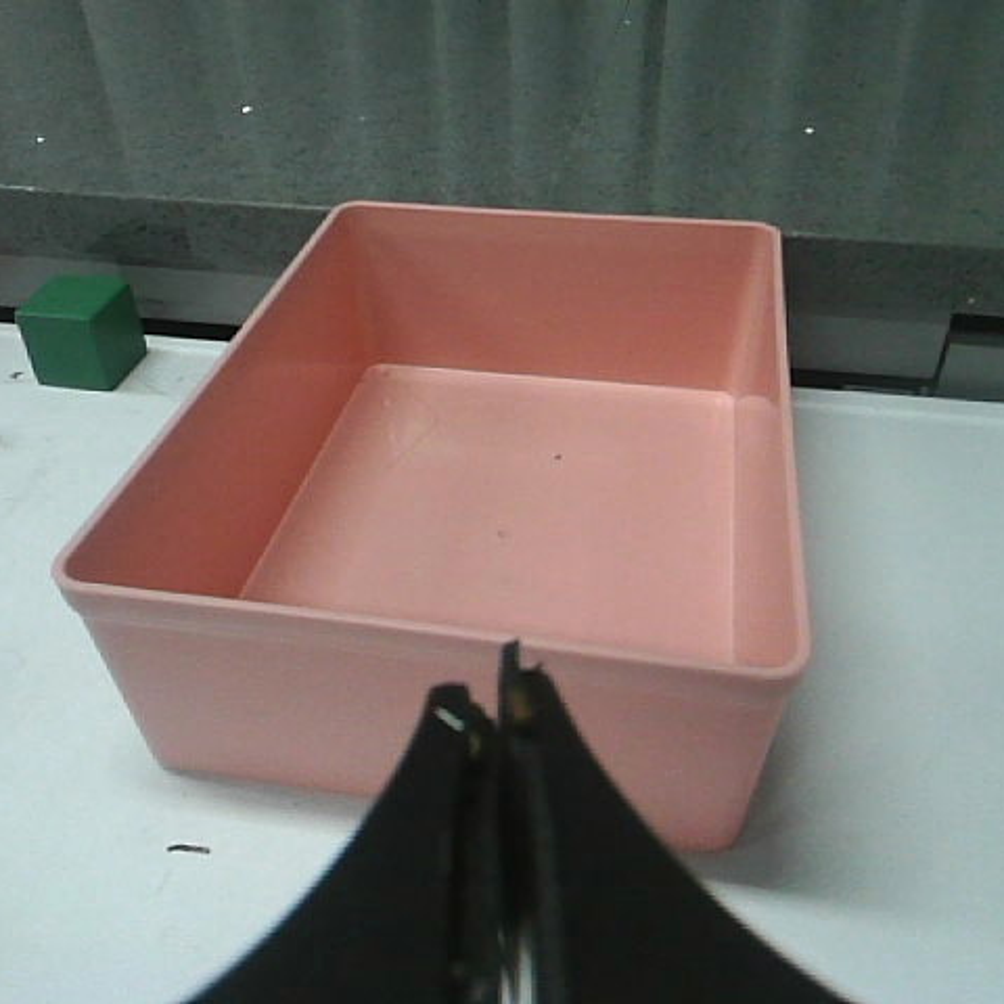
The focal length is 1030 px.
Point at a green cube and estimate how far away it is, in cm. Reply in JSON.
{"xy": [84, 339], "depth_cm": 59.6}
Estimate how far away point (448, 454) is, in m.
0.552
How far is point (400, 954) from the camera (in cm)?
6.6
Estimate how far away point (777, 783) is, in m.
0.385
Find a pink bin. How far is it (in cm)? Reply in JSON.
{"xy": [488, 427], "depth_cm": 57.2}
